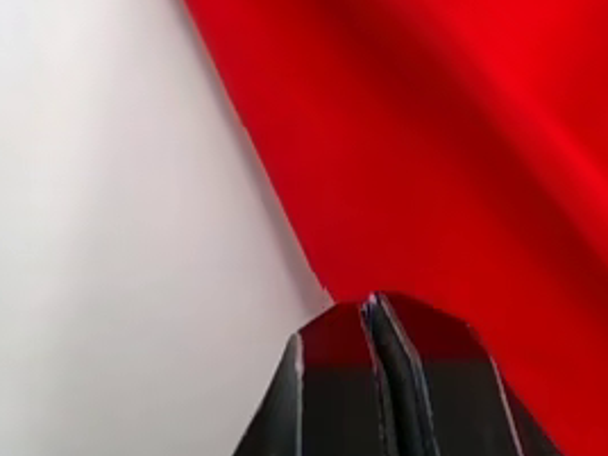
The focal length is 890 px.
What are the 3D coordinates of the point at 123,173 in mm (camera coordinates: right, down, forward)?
(-27, -8, 135)

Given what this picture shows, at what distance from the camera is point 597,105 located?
0.125 m

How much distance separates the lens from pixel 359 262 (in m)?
0.126

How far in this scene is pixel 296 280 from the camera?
125mm

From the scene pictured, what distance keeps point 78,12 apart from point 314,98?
0.045 meters

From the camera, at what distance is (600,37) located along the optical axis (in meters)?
0.132

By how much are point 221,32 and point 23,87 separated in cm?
3.4

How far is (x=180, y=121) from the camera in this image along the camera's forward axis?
0.137 m

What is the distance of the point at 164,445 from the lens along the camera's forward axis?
11.7 centimetres

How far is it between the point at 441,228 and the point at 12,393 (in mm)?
64

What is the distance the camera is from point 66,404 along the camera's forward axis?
0.121 metres

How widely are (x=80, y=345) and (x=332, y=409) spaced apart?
0.064 m

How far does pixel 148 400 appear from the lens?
0.120 metres

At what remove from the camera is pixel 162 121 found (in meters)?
0.138

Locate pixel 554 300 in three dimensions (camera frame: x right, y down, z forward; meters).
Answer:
(0.032, 0.009, 0.113)

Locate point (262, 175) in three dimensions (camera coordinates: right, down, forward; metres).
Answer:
(-0.006, -0.008, 0.132)

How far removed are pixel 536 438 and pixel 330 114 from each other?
0.250 feet

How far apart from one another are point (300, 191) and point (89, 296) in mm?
34
